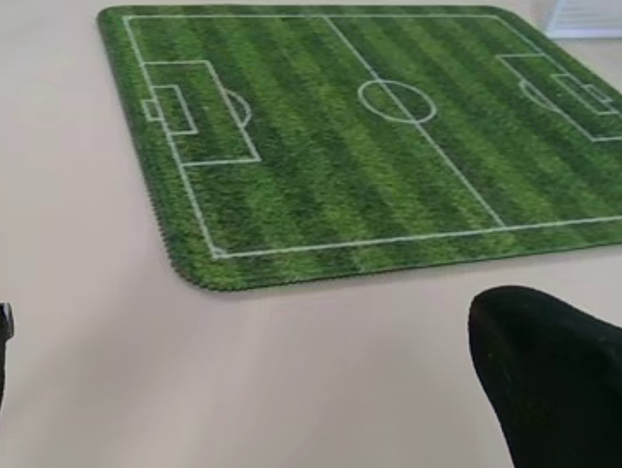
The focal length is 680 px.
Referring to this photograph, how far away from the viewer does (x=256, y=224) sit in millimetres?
220

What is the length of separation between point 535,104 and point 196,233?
183 millimetres

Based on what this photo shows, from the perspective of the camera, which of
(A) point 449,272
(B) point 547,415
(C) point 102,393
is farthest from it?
(A) point 449,272

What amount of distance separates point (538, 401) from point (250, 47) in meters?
0.262

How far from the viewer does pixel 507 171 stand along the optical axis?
10.76 inches

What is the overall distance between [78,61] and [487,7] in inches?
9.41

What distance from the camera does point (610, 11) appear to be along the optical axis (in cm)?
41.8

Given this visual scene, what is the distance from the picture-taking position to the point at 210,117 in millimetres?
266

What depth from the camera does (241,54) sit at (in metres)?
0.313

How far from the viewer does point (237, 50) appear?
314mm

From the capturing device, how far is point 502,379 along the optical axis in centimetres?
9.5

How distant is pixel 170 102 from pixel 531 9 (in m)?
0.248

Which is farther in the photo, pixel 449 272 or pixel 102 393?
pixel 449 272

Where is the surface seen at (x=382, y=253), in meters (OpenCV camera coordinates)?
(0.022, 0.006, 0.220)

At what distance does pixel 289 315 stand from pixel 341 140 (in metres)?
0.099

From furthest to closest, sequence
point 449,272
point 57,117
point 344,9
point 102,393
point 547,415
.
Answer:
1. point 344,9
2. point 57,117
3. point 449,272
4. point 102,393
5. point 547,415

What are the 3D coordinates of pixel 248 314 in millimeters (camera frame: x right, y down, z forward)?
(-18, 23, 190)

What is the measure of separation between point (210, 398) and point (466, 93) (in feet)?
0.680

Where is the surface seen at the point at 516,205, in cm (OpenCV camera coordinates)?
(7.3, -1.0, 25.6)

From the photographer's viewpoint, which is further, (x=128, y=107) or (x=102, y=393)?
(x=128, y=107)

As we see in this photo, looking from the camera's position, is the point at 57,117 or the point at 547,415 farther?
the point at 57,117

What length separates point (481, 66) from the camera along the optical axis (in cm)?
34.4

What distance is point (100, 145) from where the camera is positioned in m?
0.241
